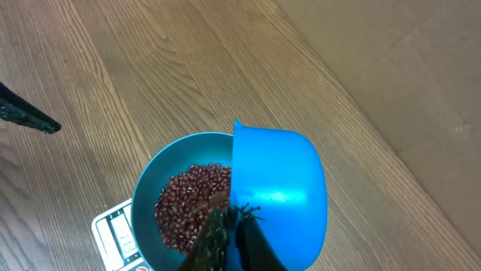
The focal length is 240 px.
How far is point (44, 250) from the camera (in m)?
0.308
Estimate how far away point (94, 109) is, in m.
0.385
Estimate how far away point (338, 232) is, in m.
0.371
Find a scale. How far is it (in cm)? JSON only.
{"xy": [122, 259], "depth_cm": 30.3}
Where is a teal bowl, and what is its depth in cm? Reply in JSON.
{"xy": [203, 147], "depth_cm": 31.3}
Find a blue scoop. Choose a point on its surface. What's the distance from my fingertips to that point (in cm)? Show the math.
Where the fingertips would meet: at (237, 224), depth ≈ 9.5 cm
Blue scoop: at (278, 183), depth ≈ 9.9 cm
Forward = object depth − fingertip depth = 9.9 − 9.5 = 0.4 cm
Right of the fingertips ≈ 1.6 cm
Down from the fingertips ≈ -1.5 cm
Straight-line distance = √(forward² + right² + down²) = √(0.4² + 1.6² + (-1.5)²) = 2.2 cm
